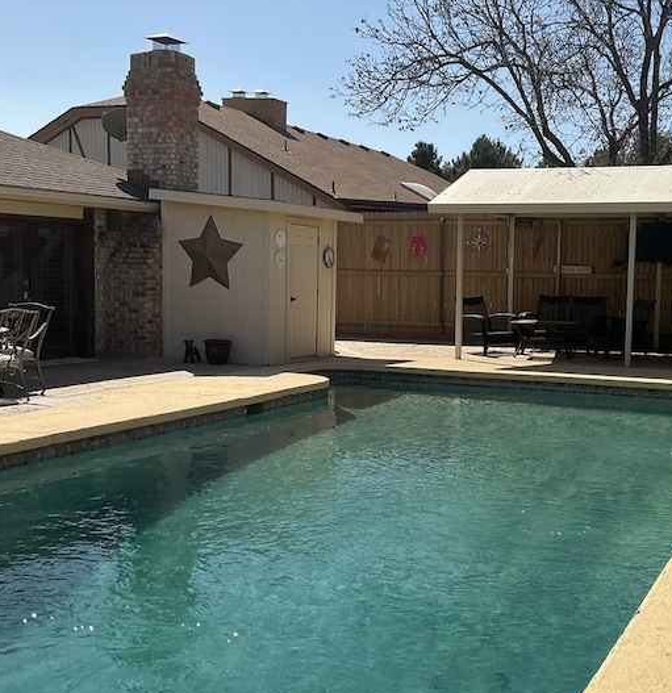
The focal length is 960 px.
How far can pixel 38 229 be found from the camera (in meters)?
12.2

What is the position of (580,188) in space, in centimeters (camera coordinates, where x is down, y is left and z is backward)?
(-216, -335, -1322)

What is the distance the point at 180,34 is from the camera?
1408 centimetres

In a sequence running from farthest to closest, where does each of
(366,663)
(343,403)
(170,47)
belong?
(170,47), (343,403), (366,663)

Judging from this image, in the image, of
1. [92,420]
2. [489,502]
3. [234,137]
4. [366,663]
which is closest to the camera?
[366,663]

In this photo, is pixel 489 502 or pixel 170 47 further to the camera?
pixel 170 47

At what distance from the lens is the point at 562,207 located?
12539mm

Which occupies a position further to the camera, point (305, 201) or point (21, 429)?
point (305, 201)

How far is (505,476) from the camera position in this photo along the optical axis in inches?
295

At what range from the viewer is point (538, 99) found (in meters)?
21.8

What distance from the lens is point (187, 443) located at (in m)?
8.47

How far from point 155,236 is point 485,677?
1007cm

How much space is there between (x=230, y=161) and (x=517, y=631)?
17477 millimetres

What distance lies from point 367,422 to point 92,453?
3110 mm

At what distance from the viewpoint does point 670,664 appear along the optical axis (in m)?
3.33

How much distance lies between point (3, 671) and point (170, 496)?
2.86 m

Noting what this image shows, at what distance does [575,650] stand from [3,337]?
6.93 m

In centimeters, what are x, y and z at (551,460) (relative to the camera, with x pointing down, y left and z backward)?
(96, -181, -810)

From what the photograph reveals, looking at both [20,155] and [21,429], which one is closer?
[21,429]

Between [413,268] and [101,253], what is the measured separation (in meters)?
6.07

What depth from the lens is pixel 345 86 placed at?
22.5 metres

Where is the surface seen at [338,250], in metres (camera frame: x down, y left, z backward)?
(-1.73, -0.05, -17.42)

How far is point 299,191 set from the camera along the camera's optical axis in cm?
2070
